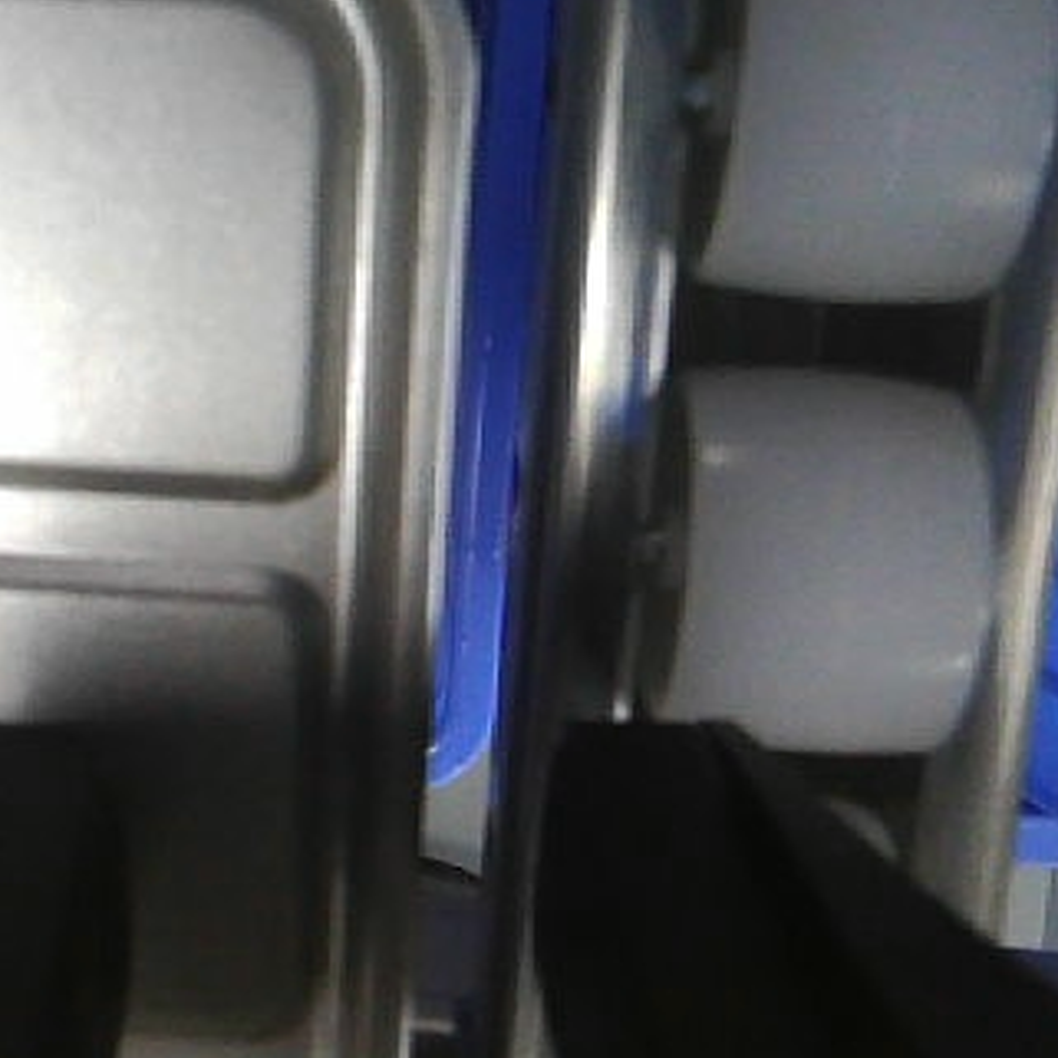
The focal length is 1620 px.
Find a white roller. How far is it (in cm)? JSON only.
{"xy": [901, 80], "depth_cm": 12.1}
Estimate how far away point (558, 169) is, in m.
0.131
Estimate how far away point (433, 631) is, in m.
0.117
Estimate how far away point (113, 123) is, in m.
0.110
